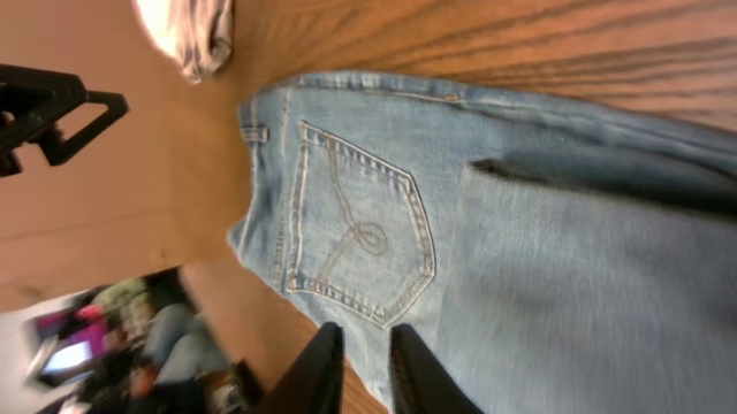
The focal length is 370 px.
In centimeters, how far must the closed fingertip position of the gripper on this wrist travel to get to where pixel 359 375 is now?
21.0

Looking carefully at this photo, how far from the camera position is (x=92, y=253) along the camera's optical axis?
794 millimetres

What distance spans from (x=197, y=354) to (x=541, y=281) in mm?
1992

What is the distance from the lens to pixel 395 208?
23.9 centimetres

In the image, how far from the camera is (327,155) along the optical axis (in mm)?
277

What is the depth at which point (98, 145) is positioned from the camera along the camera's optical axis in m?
0.737

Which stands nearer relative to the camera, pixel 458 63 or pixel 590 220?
pixel 590 220

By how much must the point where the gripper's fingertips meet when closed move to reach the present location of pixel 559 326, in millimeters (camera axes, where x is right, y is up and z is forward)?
(83, -17, 64)

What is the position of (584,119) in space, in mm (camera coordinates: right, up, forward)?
(91, 36, 155)

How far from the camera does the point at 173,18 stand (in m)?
0.458

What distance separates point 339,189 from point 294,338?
0.759 ft

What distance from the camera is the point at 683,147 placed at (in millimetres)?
131

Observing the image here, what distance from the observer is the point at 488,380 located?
187 mm

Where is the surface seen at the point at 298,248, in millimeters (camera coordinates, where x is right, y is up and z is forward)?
(-58, -38, 325)

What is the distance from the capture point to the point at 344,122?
257 millimetres

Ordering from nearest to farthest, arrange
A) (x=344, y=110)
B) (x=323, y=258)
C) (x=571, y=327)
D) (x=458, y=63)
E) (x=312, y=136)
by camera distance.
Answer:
(x=571, y=327) < (x=458, y=63) < (x=344, y=110) < (x=312, y=136) < (x=323, y=258)

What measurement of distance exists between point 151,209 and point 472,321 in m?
0.847

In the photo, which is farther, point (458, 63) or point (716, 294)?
point (458, 63)

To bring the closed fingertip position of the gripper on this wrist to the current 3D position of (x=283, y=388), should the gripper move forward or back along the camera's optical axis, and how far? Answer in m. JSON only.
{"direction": "back", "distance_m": 0.034}

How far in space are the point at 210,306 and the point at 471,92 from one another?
0.686 meters

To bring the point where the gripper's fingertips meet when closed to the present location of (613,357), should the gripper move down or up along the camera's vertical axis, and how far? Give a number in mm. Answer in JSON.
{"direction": "down", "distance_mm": 24}

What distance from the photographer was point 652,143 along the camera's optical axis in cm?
13.8

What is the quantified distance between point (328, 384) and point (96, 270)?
941mm

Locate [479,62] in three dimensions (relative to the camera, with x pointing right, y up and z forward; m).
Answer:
(0.058, 0.073, 0.190)

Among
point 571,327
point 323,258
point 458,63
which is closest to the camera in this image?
point 571,327

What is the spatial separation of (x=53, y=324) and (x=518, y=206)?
3231 millimetres

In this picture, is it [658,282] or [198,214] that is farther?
[198,214]
